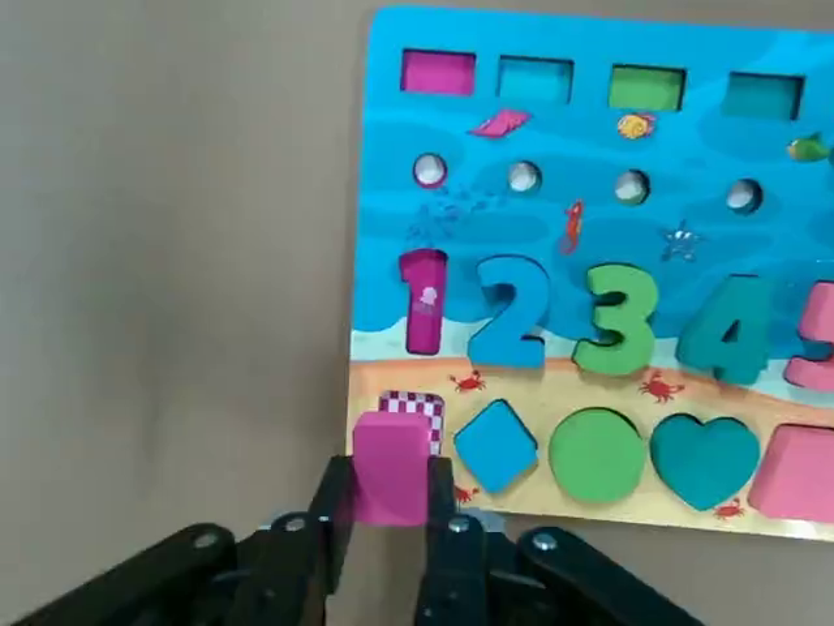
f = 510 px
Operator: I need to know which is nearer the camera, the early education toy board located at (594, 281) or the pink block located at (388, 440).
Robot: pink block
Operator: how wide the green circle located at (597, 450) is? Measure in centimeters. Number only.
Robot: 3.5
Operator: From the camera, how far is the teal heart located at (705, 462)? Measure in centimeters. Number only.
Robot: 18.5
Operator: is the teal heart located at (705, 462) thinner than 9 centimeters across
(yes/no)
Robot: yes
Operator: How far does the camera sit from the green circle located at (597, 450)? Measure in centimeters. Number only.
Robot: 18.6
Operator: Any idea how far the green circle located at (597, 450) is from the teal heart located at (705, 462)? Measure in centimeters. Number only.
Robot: 4.0
